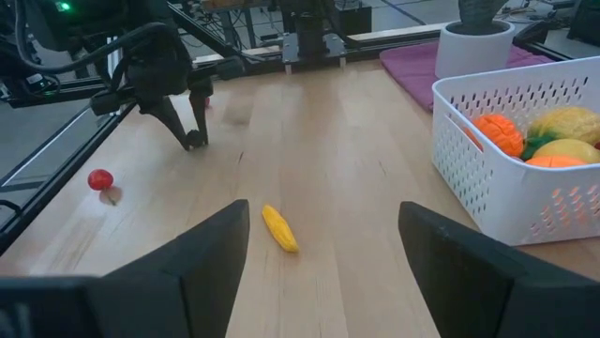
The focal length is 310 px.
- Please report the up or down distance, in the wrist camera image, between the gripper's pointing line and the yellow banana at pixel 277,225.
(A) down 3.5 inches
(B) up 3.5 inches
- (A) down 3.5 inches
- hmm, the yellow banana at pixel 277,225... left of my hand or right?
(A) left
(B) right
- (A) left
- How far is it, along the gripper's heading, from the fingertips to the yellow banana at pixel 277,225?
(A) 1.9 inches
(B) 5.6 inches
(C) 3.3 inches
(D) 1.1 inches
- (B) 5.6 inches
